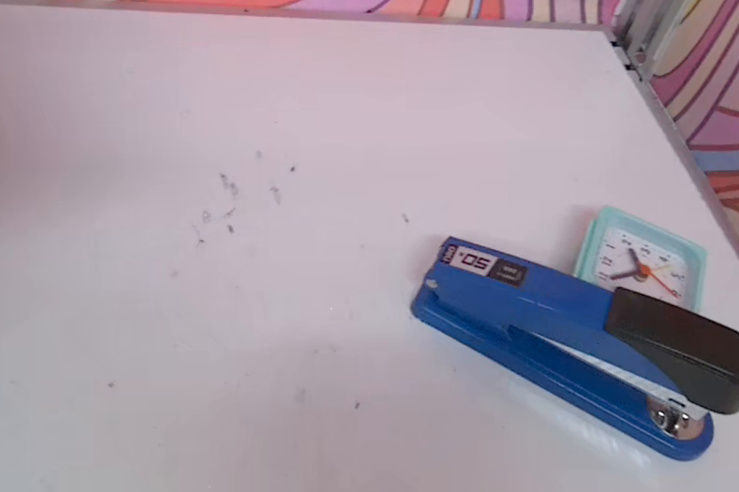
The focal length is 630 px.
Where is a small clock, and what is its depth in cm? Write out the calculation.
Location: (648, 259)
Edges: (583, 237), (703, 283)
Size in the image = √((703 - 583)² + (283 - 237)²) = 129 px
Physical size ≈ 6.7 cm
Depth = focal length × physical size / size in the image = 630 × 6.7 / 129 = 32.7 cm
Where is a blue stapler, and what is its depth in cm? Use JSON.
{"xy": [570, 334], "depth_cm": 28.3}
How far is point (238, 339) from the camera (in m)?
0.297
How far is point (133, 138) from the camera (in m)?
0.361
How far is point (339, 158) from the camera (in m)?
0.381
